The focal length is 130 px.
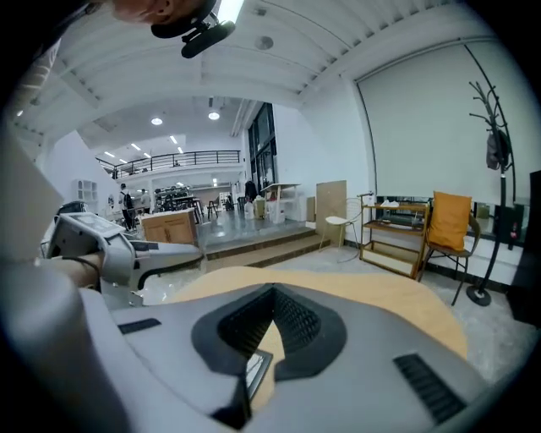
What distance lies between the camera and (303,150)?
96.76 inches

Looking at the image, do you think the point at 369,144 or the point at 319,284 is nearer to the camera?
the point at 319,284

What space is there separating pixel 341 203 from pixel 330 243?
2.242ft

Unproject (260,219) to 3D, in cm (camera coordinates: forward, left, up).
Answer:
(322.7, 32.5, 0.0)

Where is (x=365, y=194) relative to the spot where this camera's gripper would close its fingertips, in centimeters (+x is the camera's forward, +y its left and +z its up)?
(117.2, -108.3, 34.0)

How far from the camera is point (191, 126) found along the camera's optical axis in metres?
4.82

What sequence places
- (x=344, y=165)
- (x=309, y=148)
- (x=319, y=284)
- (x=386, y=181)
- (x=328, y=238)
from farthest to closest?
(x=309, y=148)
(x=328, y=238)
(x=344, y=165)
(x=386, y=181)
(x=319, y=284)

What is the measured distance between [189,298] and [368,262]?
1.74 metres

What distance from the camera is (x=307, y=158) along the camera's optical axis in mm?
2389

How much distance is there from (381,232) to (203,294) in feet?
6.31

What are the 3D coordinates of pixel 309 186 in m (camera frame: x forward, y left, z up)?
(2.463, -0.734, 0.667)

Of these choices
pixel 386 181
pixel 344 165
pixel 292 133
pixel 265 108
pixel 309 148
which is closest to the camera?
pixel 386 181

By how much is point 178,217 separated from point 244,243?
0.96 meters

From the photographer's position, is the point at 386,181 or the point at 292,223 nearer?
the point at 386,181

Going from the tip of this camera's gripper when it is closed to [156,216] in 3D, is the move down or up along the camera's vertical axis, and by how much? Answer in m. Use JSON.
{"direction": "up", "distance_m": 0.094}

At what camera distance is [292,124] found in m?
2.57

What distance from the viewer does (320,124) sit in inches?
74.25

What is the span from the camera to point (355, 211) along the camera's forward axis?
1.65m

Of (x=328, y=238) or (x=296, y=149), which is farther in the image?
(x=296, y=149)

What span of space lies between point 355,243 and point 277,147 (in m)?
3.12

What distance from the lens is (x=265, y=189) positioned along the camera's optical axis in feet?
9.93

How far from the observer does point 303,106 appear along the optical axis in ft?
6.94

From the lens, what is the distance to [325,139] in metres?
1.88

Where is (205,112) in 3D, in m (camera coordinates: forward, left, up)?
(4.500, 3.195, 5.080)

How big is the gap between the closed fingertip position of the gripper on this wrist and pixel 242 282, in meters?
0.50

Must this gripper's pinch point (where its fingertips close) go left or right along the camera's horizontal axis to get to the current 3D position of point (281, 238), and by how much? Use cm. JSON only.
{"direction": "right", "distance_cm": 12.7}

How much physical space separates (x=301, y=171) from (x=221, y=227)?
2.12 metres
